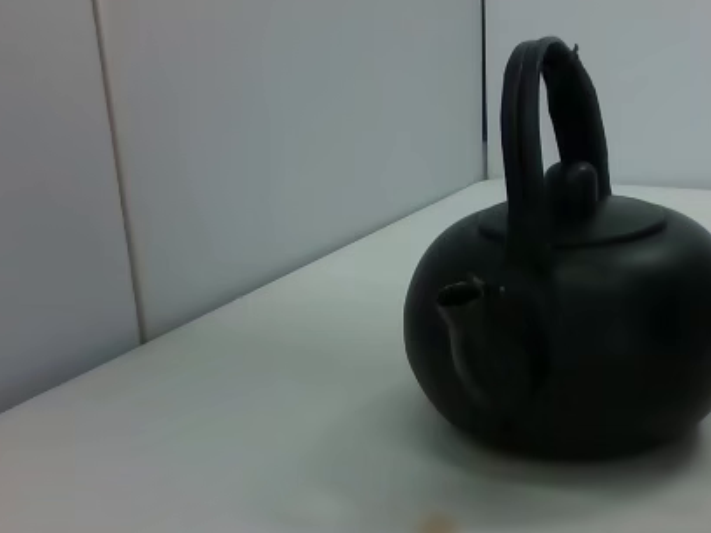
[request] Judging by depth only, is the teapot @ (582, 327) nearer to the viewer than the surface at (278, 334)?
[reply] Yes
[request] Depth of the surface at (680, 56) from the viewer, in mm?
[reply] 779 mm
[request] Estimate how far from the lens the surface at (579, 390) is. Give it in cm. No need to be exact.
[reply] 37 cm
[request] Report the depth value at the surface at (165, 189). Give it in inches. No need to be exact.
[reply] 23 in
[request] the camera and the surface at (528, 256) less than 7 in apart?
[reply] No
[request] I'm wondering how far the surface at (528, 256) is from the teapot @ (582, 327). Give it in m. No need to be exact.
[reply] 0.03 m
